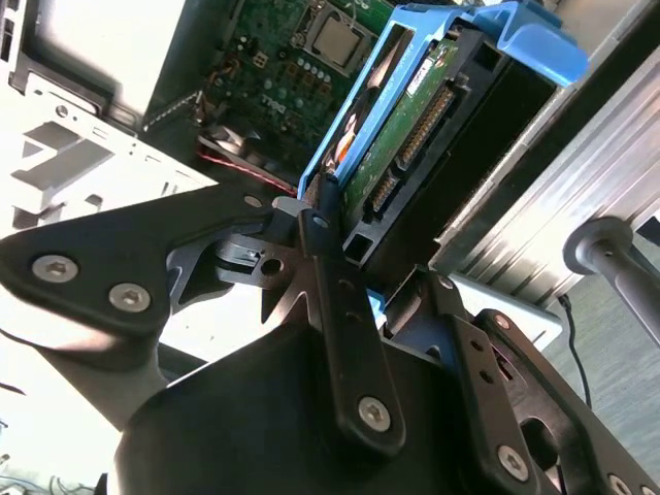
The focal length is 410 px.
How far is the surface at (348, 286) from where the picture was taken?
Estimated at 9.3 cm.
Work out how far the surface at (422, 182) is from the surface at (657, 252).
Approximately 169.4 cm.
Is the surface at (541, 204) in front of the surface at (422, 182), as seen from the camera? Return a boolean.
False
Which lies at a shorter distance from the camera: the surface at (630, 328) or the surface at (417, 39)?
The surface at (417, 39), it seems.
I'd like to know the distance between the surface at (348, 286) and the surface at (630, 328).
approx 212.3 cm
Need depth of the surface at (488, 103) from the camera.
It's roughly 10.5 cm from the lens.
